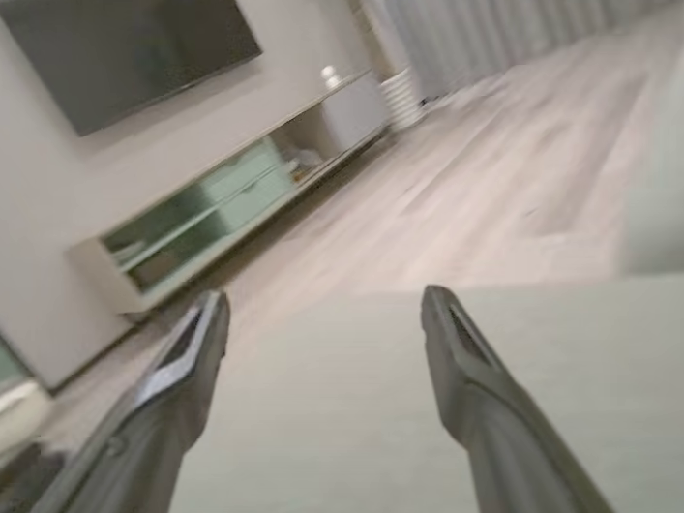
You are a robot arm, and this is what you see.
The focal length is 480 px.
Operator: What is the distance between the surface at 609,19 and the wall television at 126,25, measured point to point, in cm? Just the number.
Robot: 276.9
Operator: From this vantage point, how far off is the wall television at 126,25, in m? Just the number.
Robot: 2.190
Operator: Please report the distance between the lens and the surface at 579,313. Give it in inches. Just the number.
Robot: 12.5
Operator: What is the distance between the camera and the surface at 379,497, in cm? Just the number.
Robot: 25.0
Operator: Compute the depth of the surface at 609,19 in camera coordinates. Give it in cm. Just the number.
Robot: 296.9
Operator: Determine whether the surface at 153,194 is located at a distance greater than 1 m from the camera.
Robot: Yes
